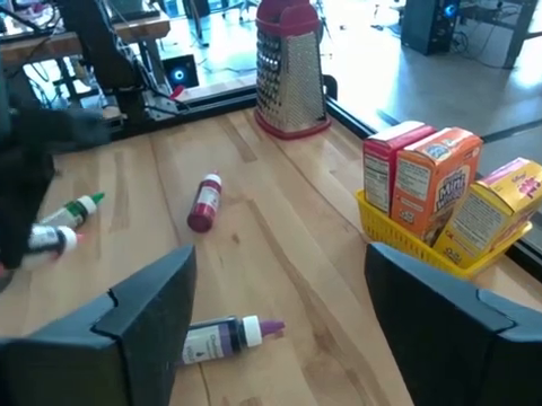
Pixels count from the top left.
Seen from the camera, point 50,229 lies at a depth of 30 centimeters.
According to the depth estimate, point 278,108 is 65 centimeters from the camera.
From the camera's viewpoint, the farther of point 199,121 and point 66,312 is point 199,121.
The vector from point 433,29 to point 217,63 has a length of 189 centimeters.
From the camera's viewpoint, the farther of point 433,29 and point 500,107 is point 433,29.
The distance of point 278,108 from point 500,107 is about 234 centimeters.
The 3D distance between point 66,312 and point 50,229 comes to 15 centimeters.
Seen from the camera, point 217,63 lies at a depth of 340 centimeters.
